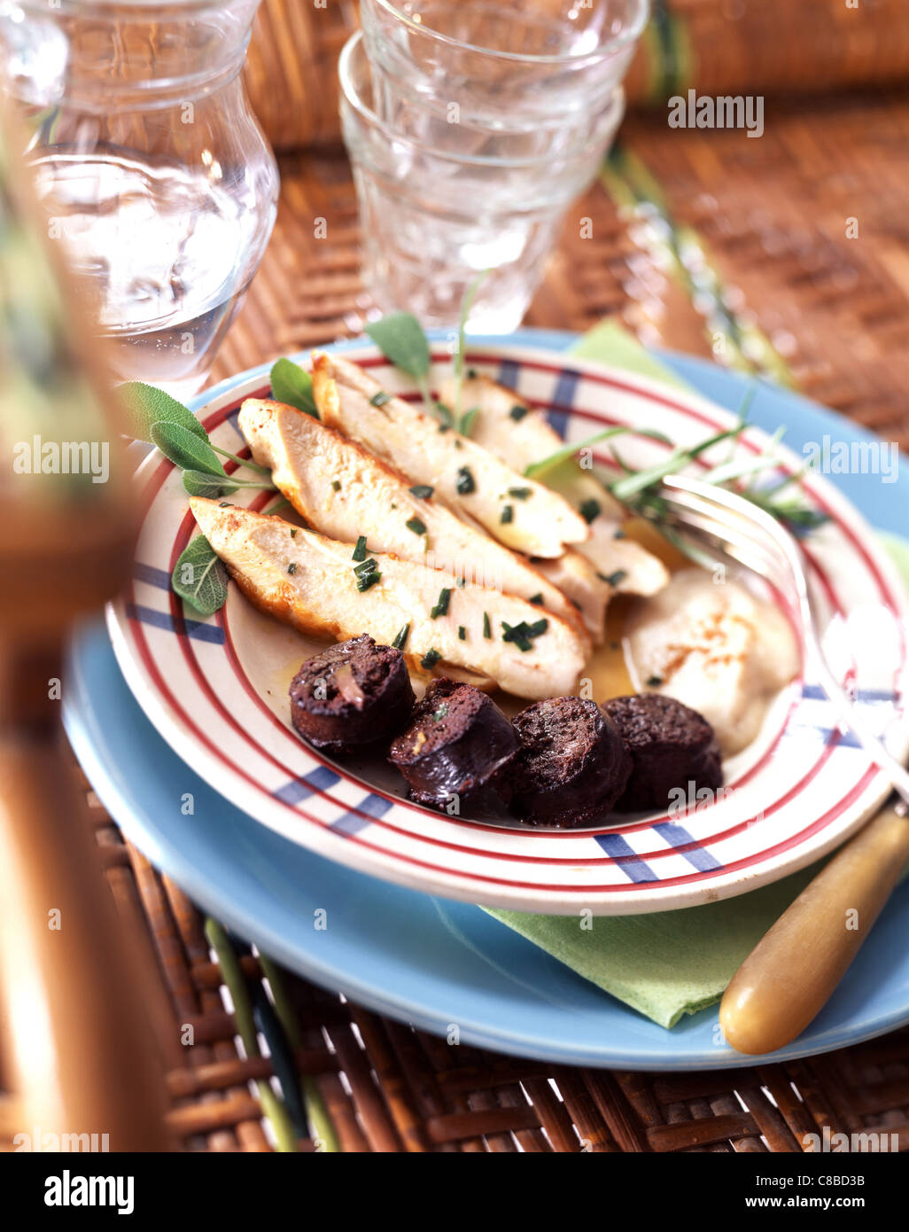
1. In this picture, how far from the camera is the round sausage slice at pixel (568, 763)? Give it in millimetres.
495 mm
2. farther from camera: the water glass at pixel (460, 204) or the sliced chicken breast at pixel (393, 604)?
The water glass
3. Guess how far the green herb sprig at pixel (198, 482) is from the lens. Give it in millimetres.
517 mm
